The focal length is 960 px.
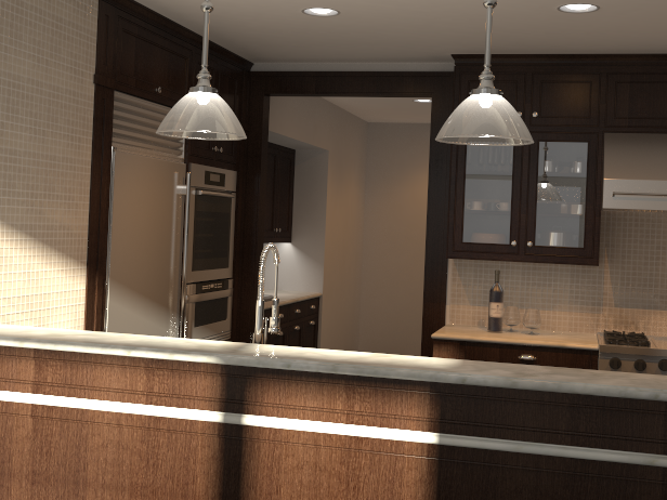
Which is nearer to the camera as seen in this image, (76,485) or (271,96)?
(76,485)

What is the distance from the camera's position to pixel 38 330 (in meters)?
3.42

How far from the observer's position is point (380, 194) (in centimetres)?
988

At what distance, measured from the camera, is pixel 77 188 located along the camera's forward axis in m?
4.33

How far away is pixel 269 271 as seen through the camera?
856cm

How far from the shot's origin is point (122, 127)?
4.78 metres

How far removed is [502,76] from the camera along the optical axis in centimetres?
577

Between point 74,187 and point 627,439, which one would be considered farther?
point 74,187

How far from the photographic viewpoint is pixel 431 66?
20.3 feet

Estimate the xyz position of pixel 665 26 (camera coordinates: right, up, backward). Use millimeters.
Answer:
(1680, 1132, -4810)

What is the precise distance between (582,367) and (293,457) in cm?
284

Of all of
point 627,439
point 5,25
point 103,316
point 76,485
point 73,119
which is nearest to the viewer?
point 627,439

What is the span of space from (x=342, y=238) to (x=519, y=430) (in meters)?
6.30

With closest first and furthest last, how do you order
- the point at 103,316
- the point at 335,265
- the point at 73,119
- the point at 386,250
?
the point at 73,119
the point at 103,316
the point at 335,265
the point at 386,250

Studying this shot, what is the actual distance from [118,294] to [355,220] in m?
4.98

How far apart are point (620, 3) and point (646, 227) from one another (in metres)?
1.89

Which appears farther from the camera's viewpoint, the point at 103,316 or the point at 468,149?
the point at 468,149

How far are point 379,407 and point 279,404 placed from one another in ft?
1.04

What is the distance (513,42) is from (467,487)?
3.21m

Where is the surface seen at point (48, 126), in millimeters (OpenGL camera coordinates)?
(-1218, 530, -4061)

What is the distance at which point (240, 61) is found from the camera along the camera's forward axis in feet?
20.6

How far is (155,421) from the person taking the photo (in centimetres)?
310

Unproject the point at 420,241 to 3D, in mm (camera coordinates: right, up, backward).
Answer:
(891, 85, -9779)
